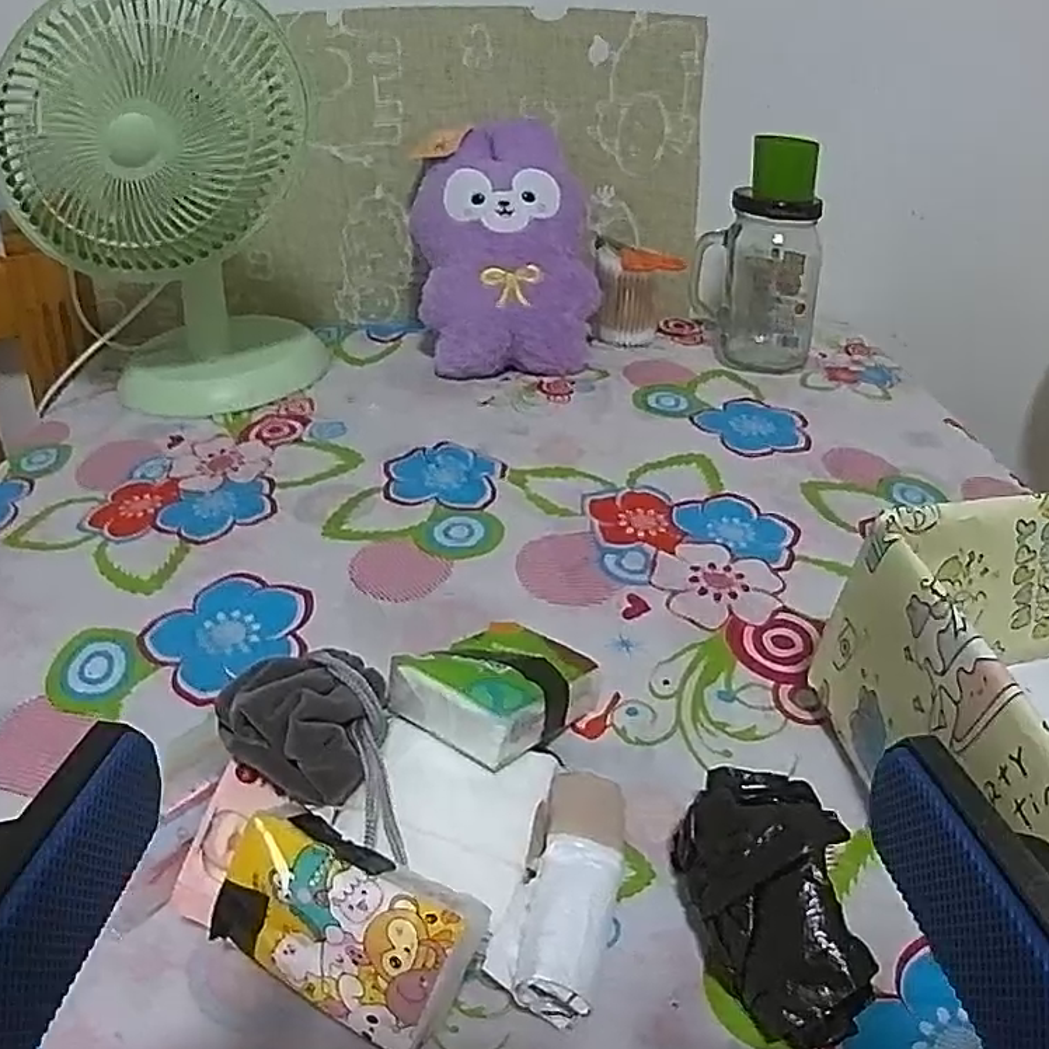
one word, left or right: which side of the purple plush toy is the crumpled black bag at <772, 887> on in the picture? Right.
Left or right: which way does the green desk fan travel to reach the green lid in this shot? Right.
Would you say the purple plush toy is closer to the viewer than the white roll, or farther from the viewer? Farther.
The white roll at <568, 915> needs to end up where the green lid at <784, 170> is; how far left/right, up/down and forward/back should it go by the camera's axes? Right 18.8 cm, up 36.9 cm and forward 35.8 cm.
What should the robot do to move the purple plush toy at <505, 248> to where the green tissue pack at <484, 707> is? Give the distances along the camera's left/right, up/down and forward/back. Left 0.4 cm, down 25.3 cm and back 33.9 cm.
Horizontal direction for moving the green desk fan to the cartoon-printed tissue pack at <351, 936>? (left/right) Right.
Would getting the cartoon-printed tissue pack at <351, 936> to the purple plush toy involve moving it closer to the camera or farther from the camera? Farther.
